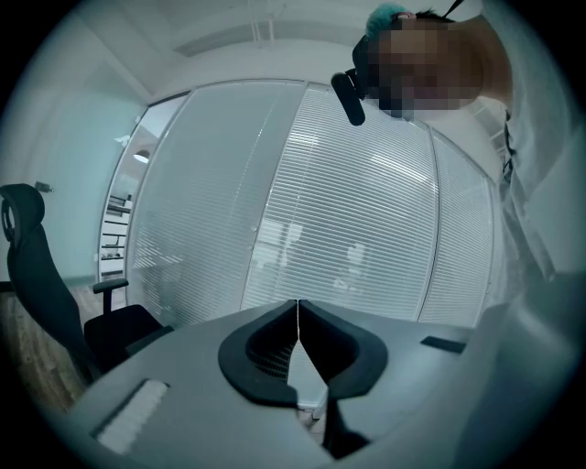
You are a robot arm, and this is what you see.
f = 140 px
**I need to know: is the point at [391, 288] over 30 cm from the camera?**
Yes

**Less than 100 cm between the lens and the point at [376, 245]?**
Yes

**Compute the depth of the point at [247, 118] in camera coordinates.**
73.0 cm

